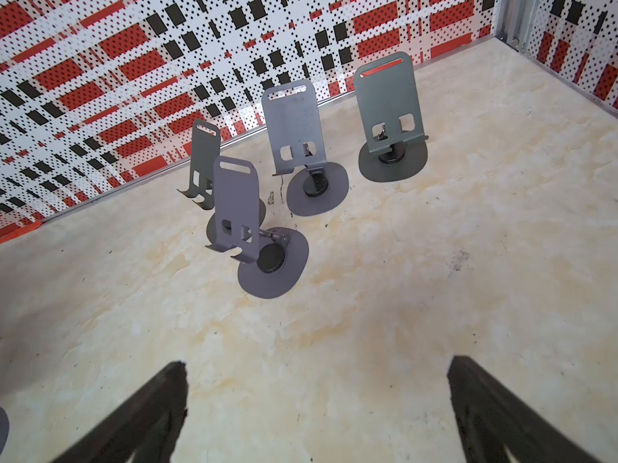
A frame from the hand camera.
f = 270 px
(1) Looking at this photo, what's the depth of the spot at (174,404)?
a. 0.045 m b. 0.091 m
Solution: b
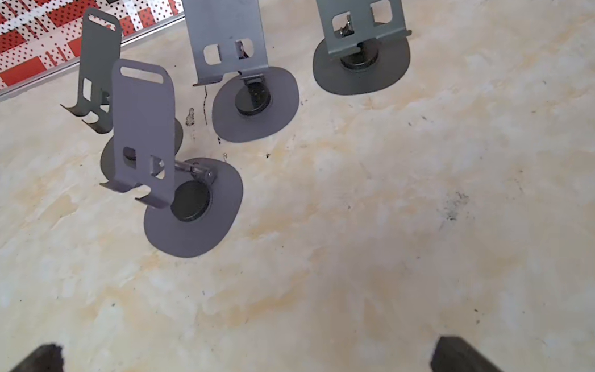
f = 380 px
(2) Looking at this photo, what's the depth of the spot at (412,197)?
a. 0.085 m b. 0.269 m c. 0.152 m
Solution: b
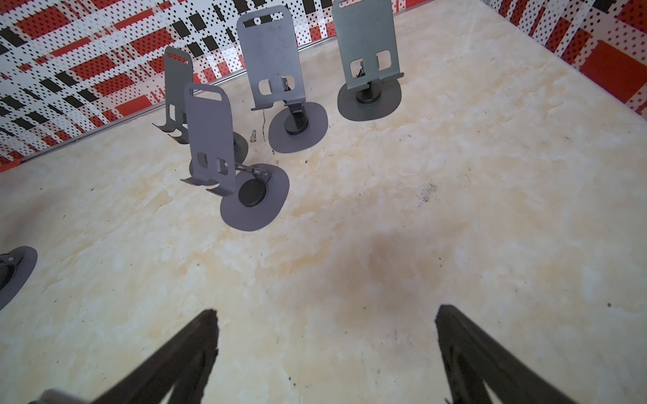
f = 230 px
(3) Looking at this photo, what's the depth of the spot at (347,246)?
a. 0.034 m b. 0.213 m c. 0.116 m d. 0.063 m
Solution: b
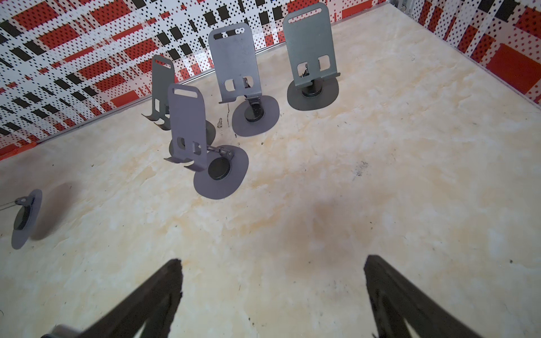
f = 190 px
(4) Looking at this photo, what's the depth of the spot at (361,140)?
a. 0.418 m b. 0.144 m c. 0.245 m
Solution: c
